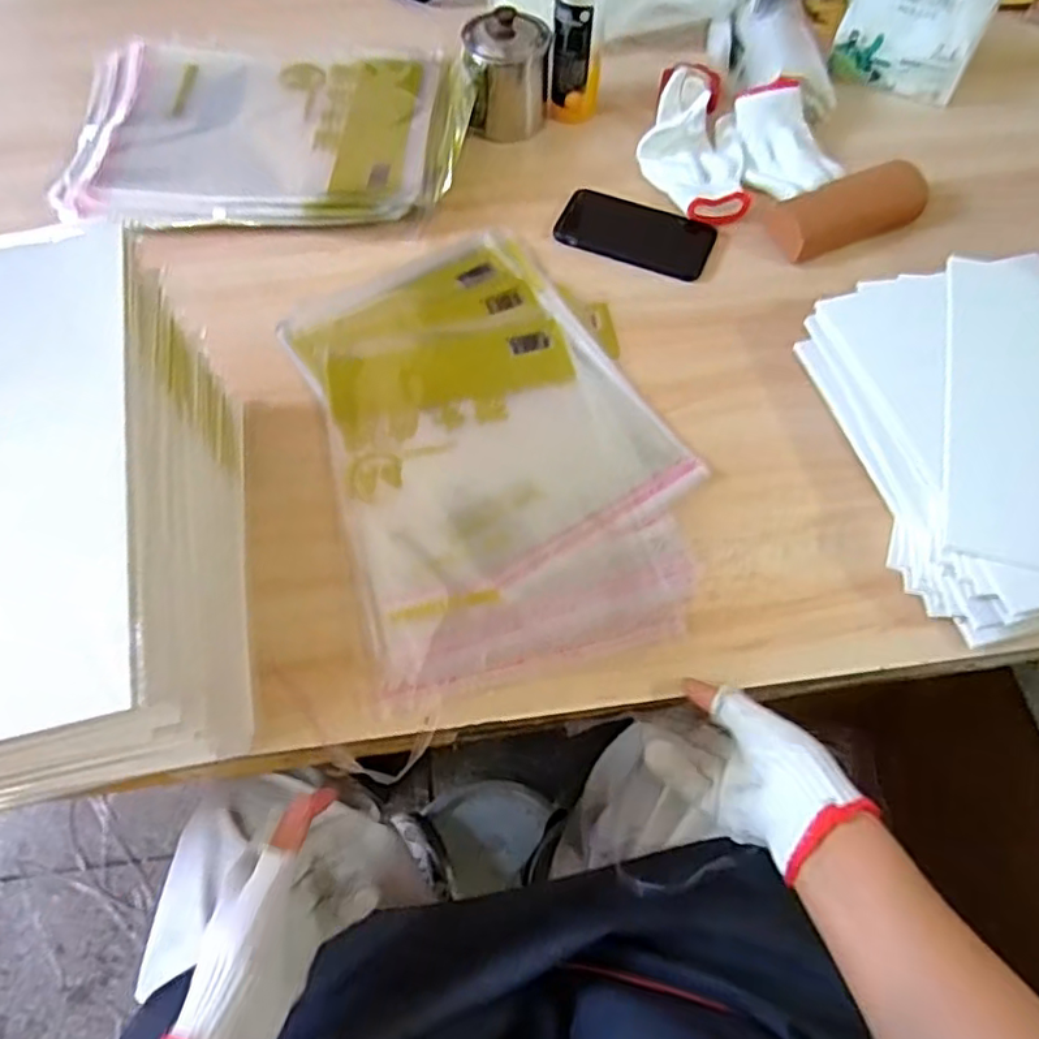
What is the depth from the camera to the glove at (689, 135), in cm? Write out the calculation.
Opposite edges: (673, 65), (719, 226)
Physical size across the line of sight ~ 17.6 cm
Apparent size = sqrt((719 - 673)**2 + (226 - 65)**2) = 167 px
Focal length ~ 730 px
Distance from the camera = focal length * physical size / apparent size = 730 * 17.6 / 167 = 76.9 cm
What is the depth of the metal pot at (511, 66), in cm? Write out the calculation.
Opposite edges: (505, 5), (505, 143)
Physical size across the line of sight ~ 14.6 cm
Apparent size = 143 - 5 = 138 px
Distance from the camera = focal length * physical size / apparent size = 730 * 14.6 / 138 = 77.2 cm
